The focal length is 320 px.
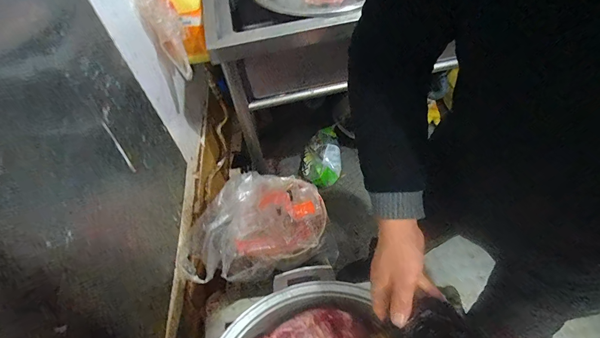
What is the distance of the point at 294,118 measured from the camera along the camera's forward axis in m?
1.501

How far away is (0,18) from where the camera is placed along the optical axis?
100.7cm

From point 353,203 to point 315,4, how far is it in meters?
0.817

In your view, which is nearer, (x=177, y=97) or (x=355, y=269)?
(x=177, y=97)

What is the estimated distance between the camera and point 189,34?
881mm

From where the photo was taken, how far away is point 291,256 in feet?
3.225

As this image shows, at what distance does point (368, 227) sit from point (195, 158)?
0.764 m

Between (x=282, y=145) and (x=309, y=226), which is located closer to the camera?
(x=309, y=226)

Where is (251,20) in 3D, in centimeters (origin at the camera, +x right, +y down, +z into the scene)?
(-18.0, -55.2, 117.7)

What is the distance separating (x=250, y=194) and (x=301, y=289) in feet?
1.404

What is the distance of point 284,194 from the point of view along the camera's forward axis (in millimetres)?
1077

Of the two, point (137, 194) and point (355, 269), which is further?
point (355, 269)

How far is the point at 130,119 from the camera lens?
71.1cm

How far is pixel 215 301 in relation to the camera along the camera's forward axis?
88.2 centimetres

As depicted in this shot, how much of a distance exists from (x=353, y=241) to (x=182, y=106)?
0.852 meters

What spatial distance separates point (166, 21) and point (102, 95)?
324mm

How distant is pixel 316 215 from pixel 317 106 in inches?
26.99

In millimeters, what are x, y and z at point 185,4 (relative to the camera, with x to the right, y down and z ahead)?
(-315, -454, 869)

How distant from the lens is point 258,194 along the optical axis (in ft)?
3.377

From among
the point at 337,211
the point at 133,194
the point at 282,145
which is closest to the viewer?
the point at 133,194

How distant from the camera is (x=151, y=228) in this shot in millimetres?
767

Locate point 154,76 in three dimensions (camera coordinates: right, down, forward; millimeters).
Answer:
(-430, -273, 931)

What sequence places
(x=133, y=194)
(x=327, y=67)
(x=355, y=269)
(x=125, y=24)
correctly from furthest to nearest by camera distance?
(x=355, y=269)
(x=327, y=67)
(x=125, y=24)
(x=133, y=194)
